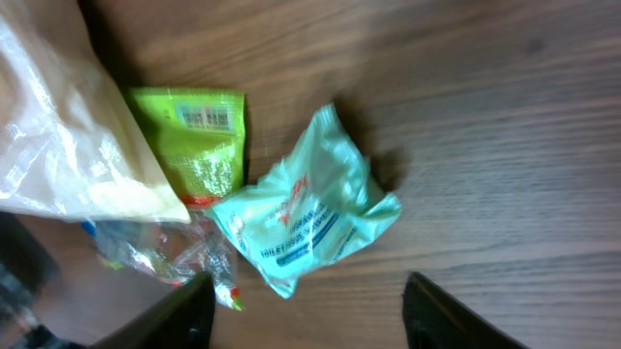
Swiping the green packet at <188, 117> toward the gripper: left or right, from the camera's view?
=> Right
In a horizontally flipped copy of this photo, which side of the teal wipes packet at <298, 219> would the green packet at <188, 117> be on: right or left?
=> Right
